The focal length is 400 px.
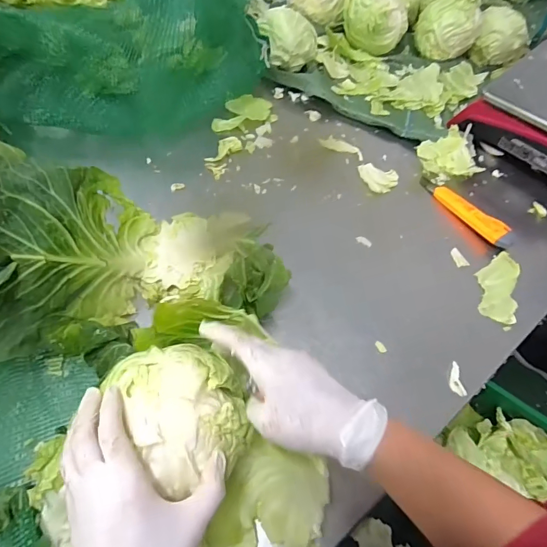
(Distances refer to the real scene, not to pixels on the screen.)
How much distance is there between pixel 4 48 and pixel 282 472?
827mm

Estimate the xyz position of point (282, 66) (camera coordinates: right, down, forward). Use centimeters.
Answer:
(1.8, -41.9, 80.8)

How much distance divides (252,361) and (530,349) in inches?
56.63

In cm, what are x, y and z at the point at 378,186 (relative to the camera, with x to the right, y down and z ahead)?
(17.1, -14.2, 65.8)

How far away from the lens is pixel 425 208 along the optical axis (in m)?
0.651

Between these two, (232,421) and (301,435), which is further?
(232,421)

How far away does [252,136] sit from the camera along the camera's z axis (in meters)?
0.719

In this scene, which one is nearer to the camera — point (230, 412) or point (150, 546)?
point (150, 546)

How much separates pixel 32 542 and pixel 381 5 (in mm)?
972

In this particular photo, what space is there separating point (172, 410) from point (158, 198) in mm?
402

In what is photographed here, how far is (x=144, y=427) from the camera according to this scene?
318mm

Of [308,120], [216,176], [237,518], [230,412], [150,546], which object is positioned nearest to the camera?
[150,546]

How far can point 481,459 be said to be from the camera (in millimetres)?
747

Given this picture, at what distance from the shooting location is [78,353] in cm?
47.0

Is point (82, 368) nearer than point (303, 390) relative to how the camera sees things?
No

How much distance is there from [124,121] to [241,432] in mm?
554

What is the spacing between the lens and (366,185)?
0.660 metres

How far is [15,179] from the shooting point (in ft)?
1.512

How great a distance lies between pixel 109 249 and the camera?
1.666ft

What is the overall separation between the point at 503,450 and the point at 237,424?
27.45 inches

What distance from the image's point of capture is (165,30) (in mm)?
822

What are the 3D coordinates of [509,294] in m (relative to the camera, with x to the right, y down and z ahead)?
(0.323, 0.029, 0.557)

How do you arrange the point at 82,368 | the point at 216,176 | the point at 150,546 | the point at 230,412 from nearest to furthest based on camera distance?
the point at 150,546 → the point at 230,412 → the point at 82,368 → the point at 216,176
